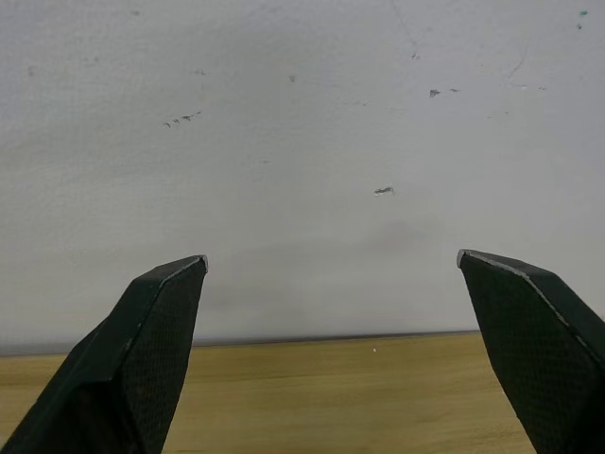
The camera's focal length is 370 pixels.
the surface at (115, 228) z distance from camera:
14 cm
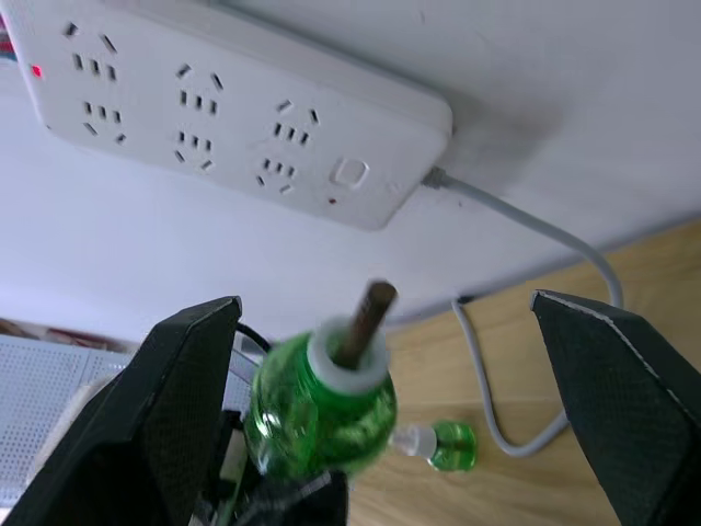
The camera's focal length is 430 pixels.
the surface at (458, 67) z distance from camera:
19 cm
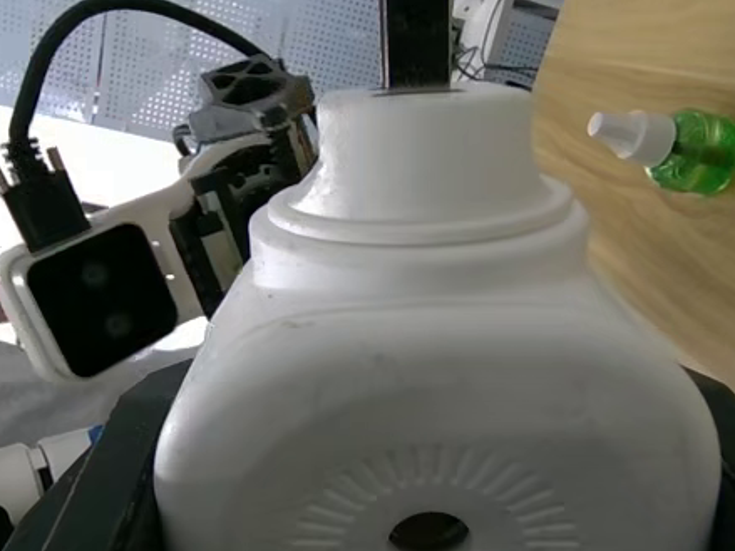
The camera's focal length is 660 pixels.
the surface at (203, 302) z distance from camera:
22 cm
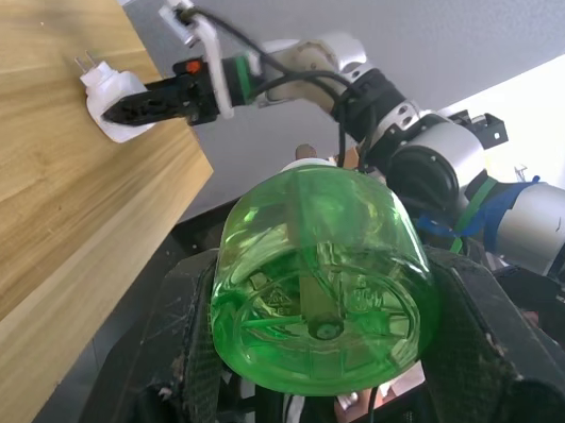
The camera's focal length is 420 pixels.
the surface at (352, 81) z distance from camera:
37 cm
